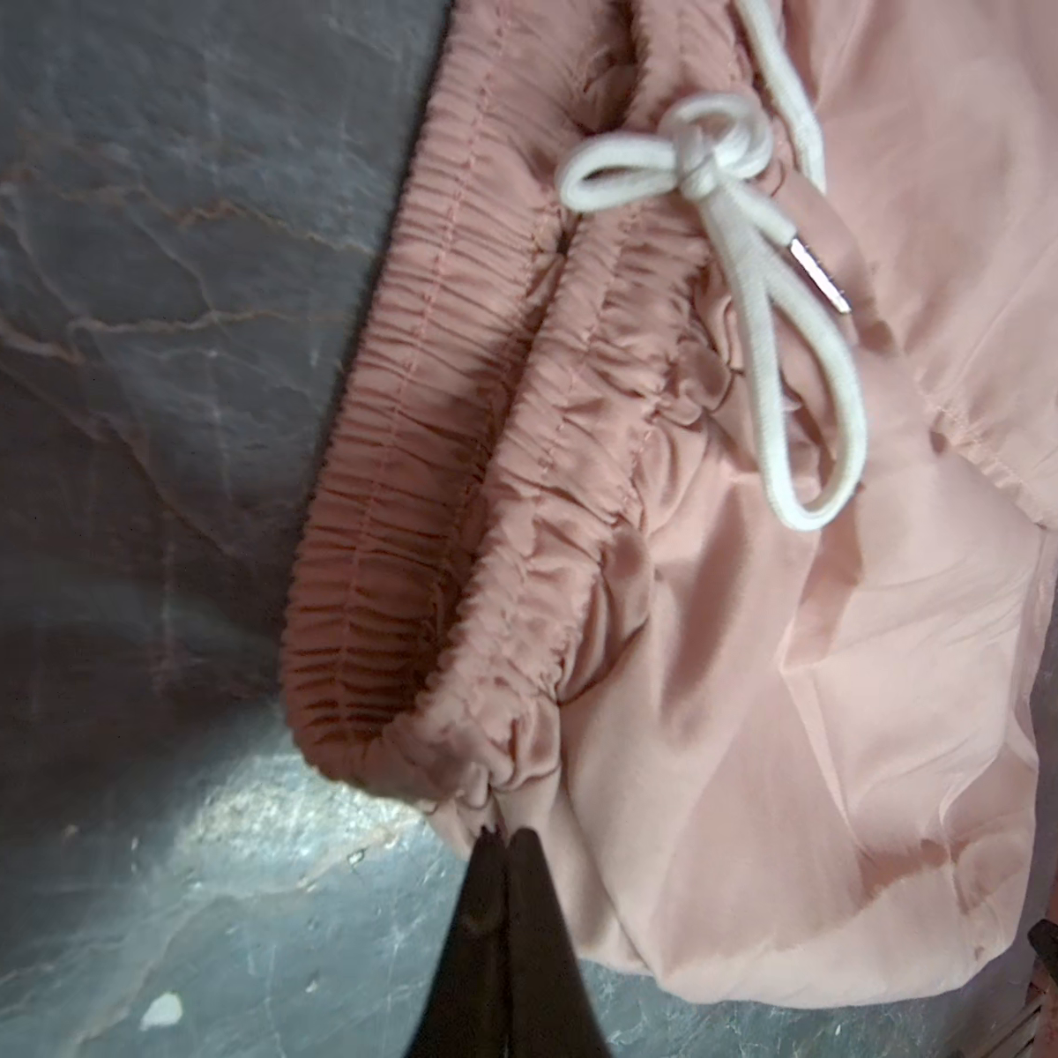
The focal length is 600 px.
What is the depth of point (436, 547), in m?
0.115
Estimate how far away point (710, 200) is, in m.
0.105
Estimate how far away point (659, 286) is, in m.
0.117
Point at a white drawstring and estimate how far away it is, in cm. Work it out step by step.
Position in the image: (709, 152)
Edges: (649, 136), (865, 453)
Span in pixels = sqrt((865 - 649)^2 + (453 - 136)^2) = 384 px
Real span: about 6.6 cm
Depth = focal length * real span / span in pixels = 600 * 6.6 / 384 = 10.3 cm
